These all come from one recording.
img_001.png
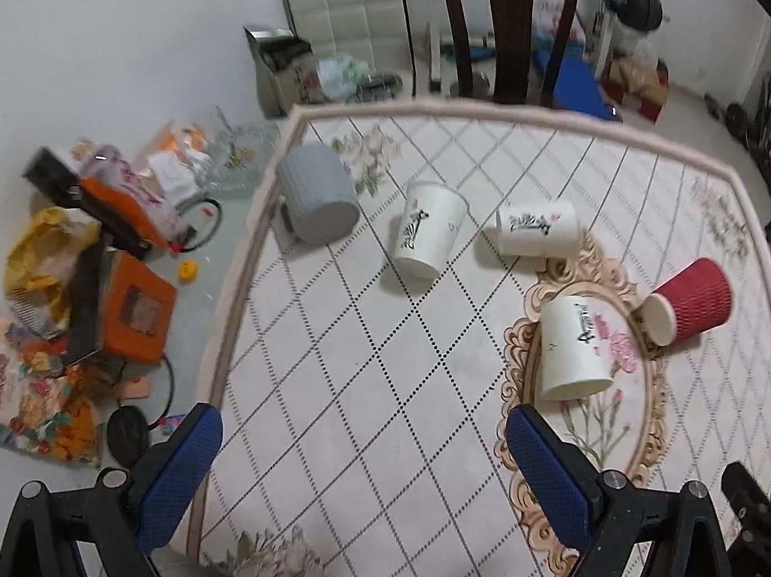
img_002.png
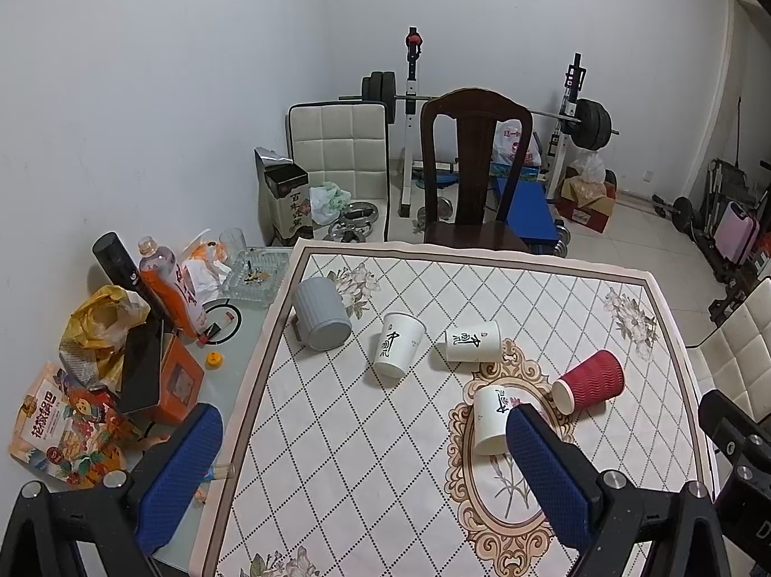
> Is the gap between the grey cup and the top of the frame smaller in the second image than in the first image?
no
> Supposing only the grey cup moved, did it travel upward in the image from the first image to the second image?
no
